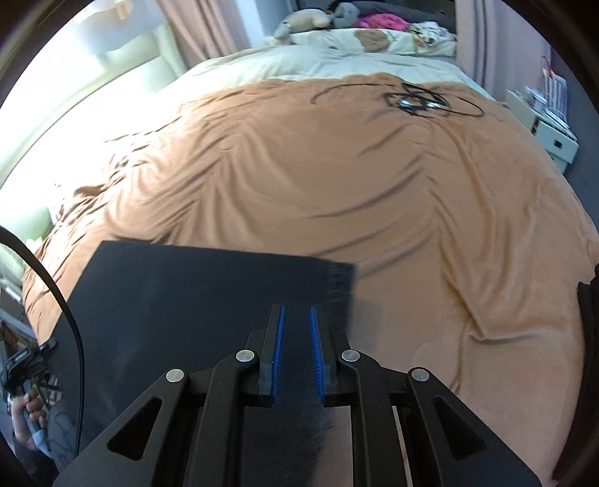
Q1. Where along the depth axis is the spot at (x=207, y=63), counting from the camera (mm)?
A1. about 989 mm

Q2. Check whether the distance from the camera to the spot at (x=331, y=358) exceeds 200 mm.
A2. no

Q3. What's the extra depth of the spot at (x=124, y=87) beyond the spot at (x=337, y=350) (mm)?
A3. about 701 mm

